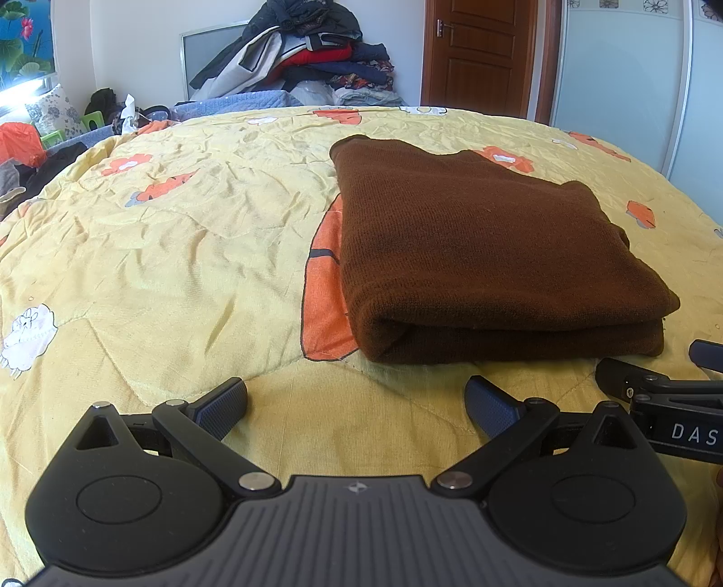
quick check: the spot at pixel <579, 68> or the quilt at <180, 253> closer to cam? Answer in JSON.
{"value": "quilt at <180, 253>"}
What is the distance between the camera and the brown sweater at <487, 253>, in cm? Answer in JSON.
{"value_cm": 16.9}
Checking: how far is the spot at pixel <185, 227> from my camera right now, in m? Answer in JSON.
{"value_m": 0.254}
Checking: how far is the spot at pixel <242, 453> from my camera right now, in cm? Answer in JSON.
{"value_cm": 12.3}
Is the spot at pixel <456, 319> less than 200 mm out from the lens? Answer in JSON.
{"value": true}
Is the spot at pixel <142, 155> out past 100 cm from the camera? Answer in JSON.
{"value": false}
